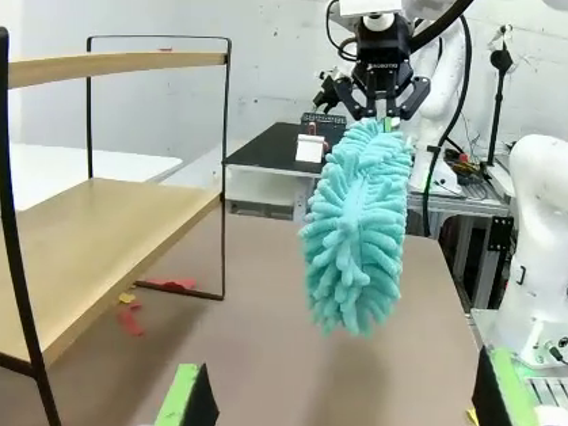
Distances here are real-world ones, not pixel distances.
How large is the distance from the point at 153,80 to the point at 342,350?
2.93 m

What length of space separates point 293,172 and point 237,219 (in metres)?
0.85

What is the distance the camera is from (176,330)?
603mm

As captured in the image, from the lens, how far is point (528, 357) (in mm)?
771

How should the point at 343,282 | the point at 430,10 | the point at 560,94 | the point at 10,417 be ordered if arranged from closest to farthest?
the point at 343,282 → the point at 10,417 → the point at 430,10 → the point at 560,94

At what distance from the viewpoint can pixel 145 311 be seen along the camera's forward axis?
0.64 meters

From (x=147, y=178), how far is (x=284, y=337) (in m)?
0.80

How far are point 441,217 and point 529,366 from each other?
4.025 feet

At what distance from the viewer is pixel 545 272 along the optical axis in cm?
74.5

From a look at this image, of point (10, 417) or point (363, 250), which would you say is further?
point (10, 417)

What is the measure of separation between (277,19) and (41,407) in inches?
130.67

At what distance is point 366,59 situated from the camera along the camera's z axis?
61.5cm

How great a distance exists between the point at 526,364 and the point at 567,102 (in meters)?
3.15

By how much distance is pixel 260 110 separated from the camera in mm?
3563

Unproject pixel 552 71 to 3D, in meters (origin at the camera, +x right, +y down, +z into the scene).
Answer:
(1.968, -1.056, 3.154)

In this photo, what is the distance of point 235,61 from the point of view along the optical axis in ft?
11.40

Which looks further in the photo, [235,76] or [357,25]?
[235,76]

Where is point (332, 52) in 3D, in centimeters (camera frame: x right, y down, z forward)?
(34.0, -114.4, 336.7)

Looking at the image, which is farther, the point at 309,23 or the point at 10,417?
the point at 309,23

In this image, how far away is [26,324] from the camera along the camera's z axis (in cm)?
26.1

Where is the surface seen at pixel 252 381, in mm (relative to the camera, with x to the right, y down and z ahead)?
(-35, 186, 522)

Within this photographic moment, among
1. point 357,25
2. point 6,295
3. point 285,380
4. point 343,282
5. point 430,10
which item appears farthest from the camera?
point 430,10

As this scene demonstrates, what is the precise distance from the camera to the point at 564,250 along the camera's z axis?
735 mm
